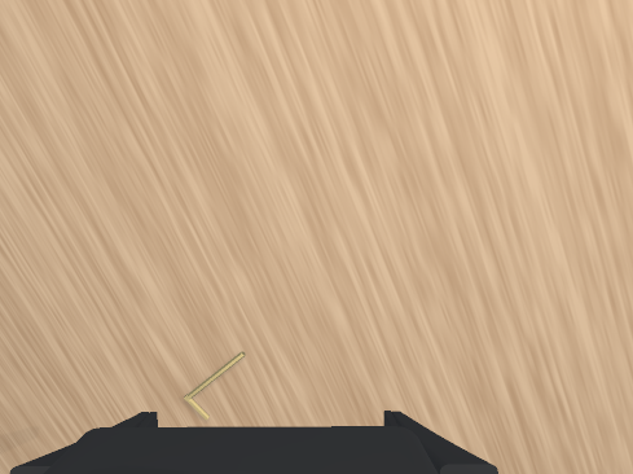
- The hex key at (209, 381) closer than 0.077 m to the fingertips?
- No
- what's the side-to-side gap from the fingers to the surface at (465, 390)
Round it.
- 0.10 m right
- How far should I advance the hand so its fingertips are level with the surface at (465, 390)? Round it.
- ~0.12 m
